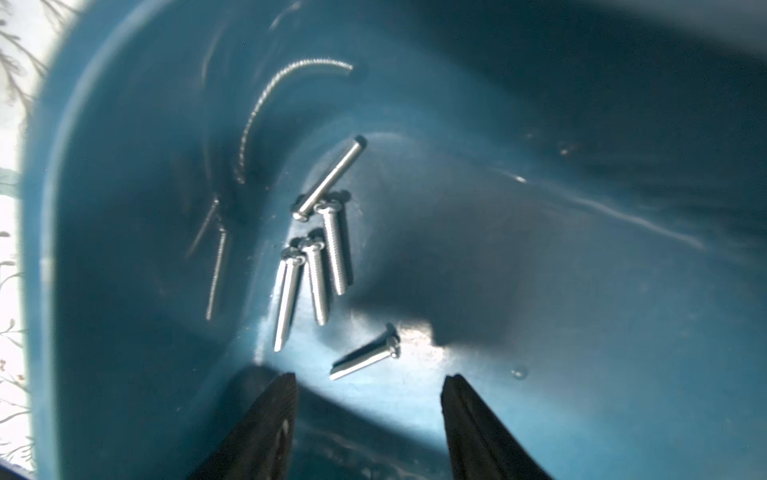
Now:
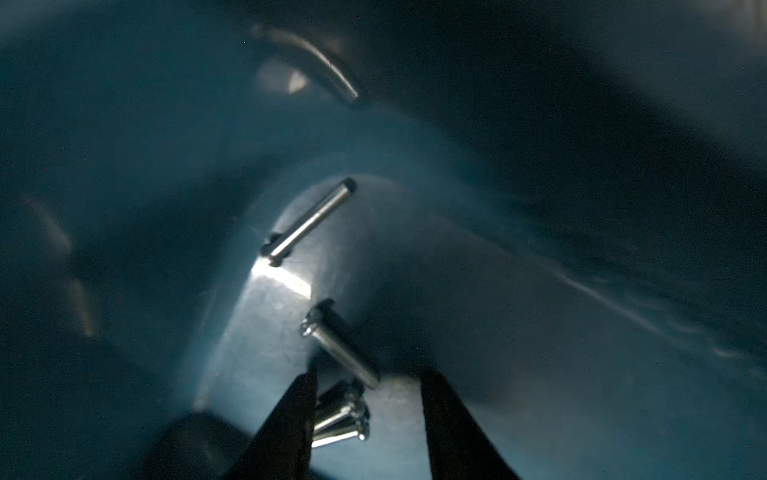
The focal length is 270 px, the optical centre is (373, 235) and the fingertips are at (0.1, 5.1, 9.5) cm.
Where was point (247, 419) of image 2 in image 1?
[297, 368]
